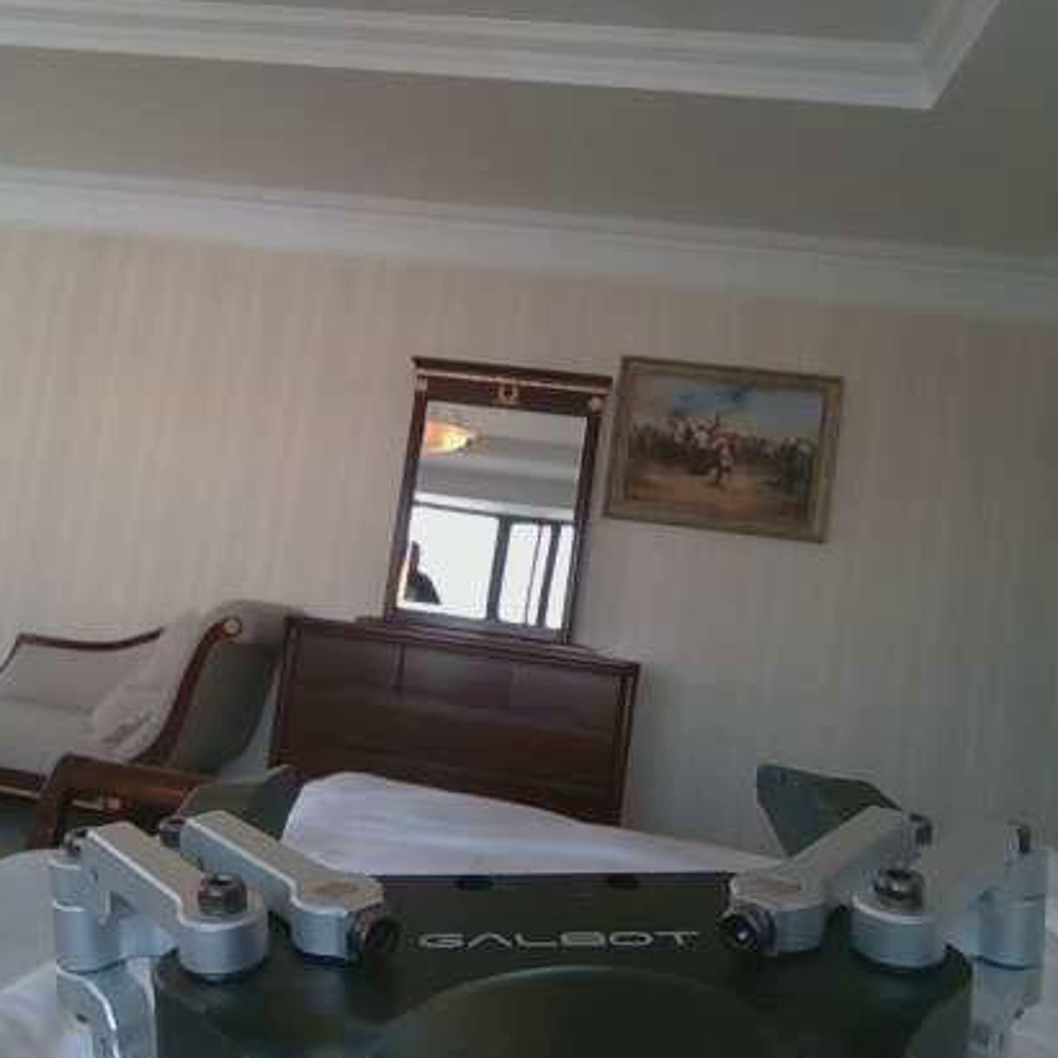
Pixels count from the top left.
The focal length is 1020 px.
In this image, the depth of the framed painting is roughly 12 feet.
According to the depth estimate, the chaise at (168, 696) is 10 feet from the camera.
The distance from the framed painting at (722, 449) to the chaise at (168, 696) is 7 feet.
